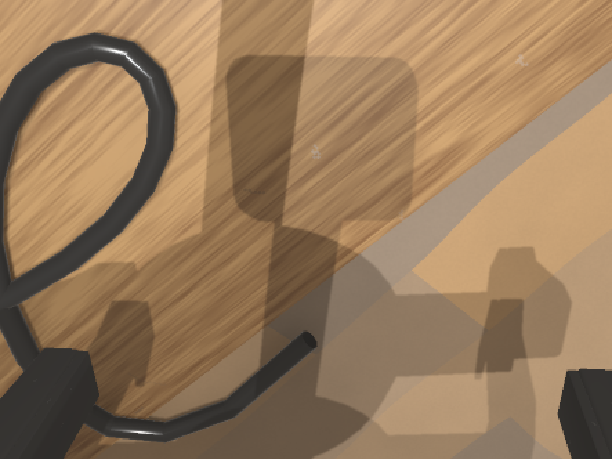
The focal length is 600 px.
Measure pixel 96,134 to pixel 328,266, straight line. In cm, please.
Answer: 6.6 centimetres
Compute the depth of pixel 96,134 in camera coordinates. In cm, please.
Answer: 14.0 centimetres
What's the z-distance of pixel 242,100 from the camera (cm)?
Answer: 13.6 centimetres
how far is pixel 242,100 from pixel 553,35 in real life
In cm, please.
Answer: 7.3 centimetres
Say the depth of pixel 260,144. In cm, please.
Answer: 14.2 centimetres
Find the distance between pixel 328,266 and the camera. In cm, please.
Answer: 16.1 centimetres
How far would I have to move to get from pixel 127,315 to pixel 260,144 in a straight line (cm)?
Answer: 6.2 centimetres
